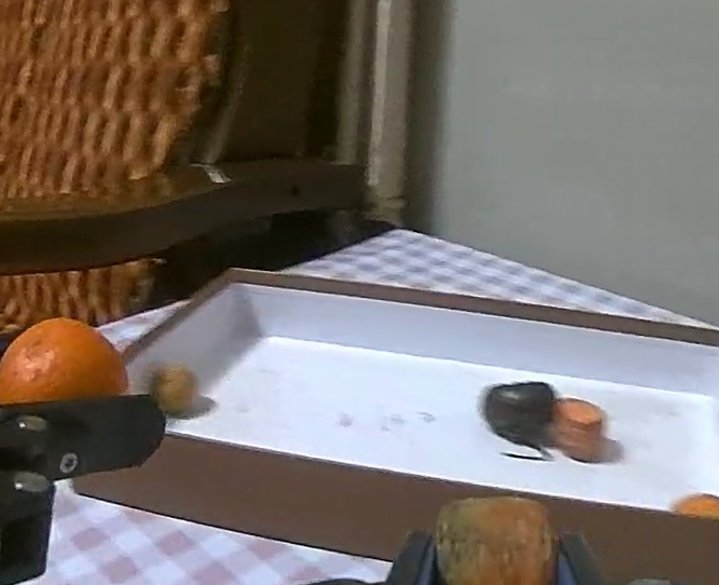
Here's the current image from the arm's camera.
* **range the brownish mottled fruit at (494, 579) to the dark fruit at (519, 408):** 29.5 centimeters
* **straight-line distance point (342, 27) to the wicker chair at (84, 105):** 33.0 centimeters
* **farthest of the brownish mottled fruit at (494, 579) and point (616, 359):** point (616, 359)
